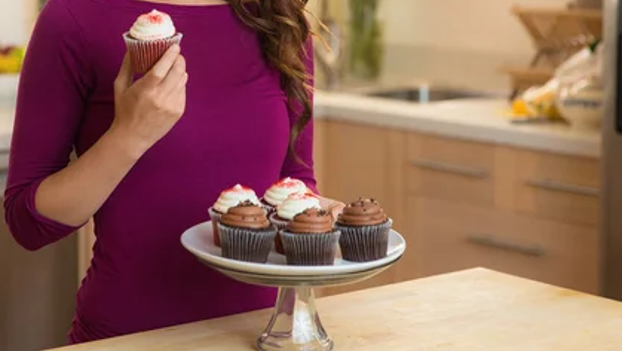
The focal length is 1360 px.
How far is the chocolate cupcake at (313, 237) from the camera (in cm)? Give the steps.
Endpoints: (279, 236), (339, 236)
Physical size ≈ 7.7 cm
Size in the image = 339 - 279 = 60 px
Depth = focal length · physical size / size in the image = 1360 · 7.7 / 60 = 174.5 cm
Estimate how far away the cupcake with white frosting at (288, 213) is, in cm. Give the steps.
Endpoints: (319, 197), (275, 247)
Physical size ≈ 9.0 cm
Size in the image = √((319 - 275)² + (247 - 197)²) = 67 px
Depth = focal length · physical size / size in the image = 1360 · 9.0 / 67 = 182.7 cm
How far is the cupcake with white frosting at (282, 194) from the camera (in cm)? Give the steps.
Endpoints: (263, 203), (302, 181)
Physical size ≈ 6.4 cm
Size in the image = √((302 - 263)² + (203 - 181)²) = 45 px
Depth = focal length · physical size / size in the image = 1360 · 6.4 / 45 = 193.4 cm
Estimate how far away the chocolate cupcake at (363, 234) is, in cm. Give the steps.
Endpoints: (363, 198), (363, 262)
Physical size ≈ 8.3 cm
Size in the image = 262 - 198 = 64 px
Depth = focal length · physical size / size in the image = 1360 · 8.3 / 64 = 176.4 cm
